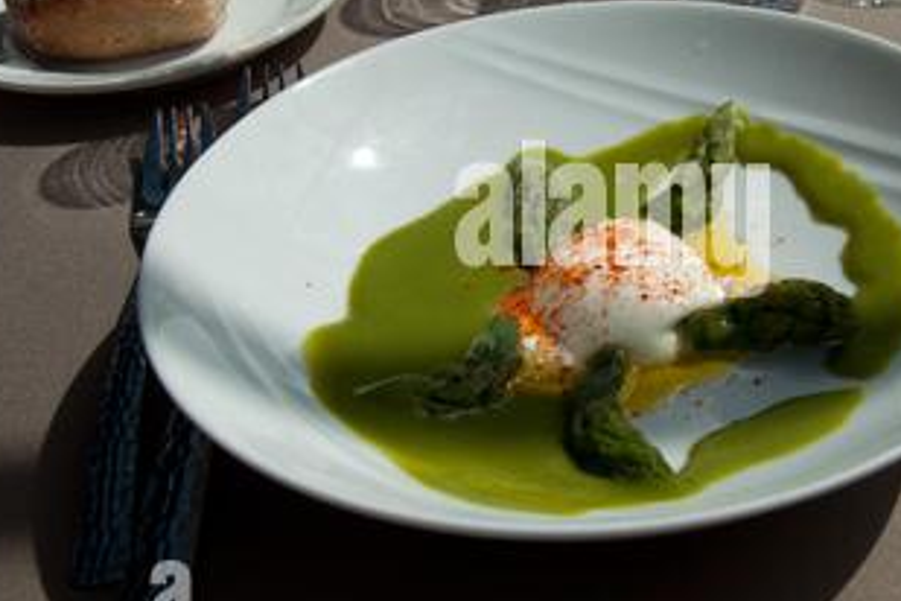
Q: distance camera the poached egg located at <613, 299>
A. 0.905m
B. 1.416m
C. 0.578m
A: C. 0.578m
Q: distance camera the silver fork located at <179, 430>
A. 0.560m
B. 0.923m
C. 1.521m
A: A. 0.560m
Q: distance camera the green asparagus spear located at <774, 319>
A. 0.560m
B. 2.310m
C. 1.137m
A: A. 0.560m
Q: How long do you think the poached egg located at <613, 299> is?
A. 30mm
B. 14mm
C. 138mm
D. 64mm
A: D. 64mm
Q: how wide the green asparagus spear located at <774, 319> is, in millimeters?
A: 17mm.
